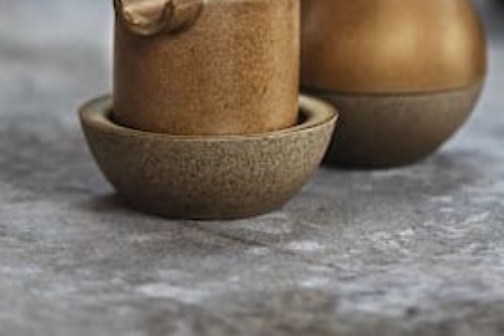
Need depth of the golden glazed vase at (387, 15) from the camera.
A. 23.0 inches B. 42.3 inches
B
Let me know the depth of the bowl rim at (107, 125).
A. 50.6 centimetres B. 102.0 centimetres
B
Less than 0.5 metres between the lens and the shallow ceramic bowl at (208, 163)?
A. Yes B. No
B
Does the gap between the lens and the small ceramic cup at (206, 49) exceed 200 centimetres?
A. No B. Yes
A
